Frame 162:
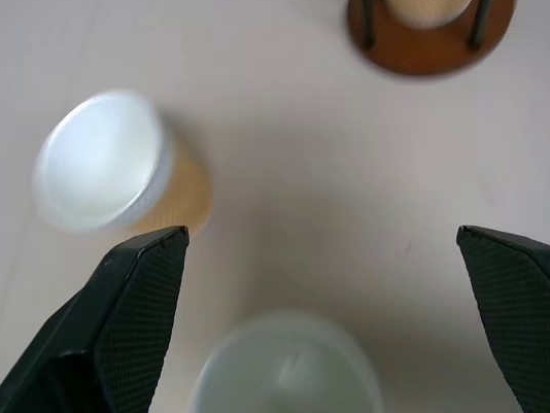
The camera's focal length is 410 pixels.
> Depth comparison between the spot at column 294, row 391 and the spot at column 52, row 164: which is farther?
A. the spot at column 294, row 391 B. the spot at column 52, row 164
B
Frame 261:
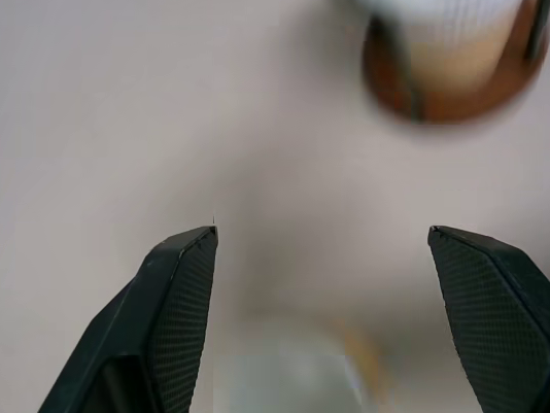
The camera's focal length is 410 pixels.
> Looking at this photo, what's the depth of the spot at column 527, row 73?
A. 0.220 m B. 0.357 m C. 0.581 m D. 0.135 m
A
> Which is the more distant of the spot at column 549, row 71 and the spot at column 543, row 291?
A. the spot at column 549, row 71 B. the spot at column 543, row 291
A
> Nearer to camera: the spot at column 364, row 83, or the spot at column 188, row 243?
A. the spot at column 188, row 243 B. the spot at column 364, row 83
A
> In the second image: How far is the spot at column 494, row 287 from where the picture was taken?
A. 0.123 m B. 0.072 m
B
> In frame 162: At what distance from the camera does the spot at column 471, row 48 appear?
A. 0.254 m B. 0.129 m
A
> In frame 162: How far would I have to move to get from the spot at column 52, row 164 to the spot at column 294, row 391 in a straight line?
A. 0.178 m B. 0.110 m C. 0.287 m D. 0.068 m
A
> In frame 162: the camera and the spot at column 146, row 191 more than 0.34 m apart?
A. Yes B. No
B
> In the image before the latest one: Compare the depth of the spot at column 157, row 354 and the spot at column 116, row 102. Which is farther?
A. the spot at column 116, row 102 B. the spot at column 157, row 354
A
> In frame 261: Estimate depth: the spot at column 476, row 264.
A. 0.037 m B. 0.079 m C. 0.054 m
B
